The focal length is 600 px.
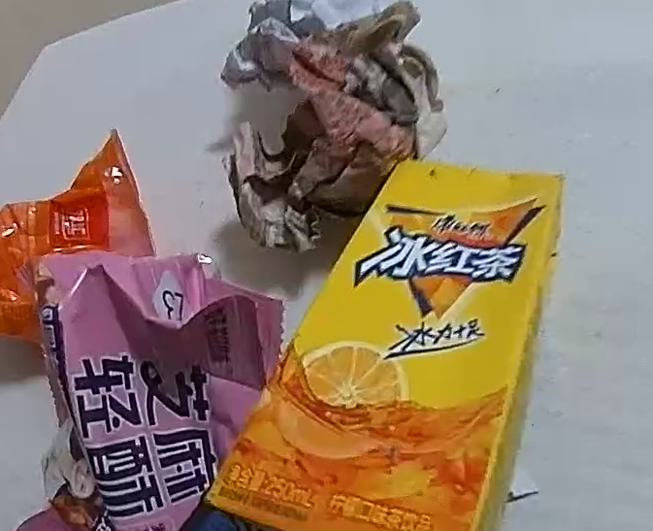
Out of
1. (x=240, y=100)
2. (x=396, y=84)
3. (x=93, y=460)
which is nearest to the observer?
(x=93, y=460)

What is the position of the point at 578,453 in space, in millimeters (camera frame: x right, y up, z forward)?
(77, -58, 166)

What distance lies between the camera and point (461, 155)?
235mm

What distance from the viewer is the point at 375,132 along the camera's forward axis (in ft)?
0.61

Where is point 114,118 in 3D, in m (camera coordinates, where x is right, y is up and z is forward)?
(-0.130, 0.089, 0.337)

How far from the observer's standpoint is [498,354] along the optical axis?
0.13m

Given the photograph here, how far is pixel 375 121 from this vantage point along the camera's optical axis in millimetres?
185

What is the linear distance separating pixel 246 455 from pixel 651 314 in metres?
0.14

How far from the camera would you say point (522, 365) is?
134mm

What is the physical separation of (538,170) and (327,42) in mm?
94

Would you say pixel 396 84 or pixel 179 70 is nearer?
pixel 396 84

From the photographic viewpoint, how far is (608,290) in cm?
18.7

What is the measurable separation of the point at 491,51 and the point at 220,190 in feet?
0.46

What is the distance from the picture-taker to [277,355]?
152 mm

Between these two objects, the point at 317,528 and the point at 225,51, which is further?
the point at 225,51

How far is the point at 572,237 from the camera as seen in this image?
0.660 feet

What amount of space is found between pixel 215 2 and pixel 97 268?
0.903 ft

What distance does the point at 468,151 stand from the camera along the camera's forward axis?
9.25 inches

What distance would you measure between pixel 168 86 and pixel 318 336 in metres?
0.24

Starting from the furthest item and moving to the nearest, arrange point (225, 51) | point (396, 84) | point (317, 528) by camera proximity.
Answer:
point (225, 51), point (396, 84), point (317, 528)

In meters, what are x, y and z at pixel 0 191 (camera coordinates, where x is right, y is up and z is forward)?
(-0.219, 0.054, 0.354)

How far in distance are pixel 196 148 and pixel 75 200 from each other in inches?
2.77

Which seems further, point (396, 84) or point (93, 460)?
point (396, 84)
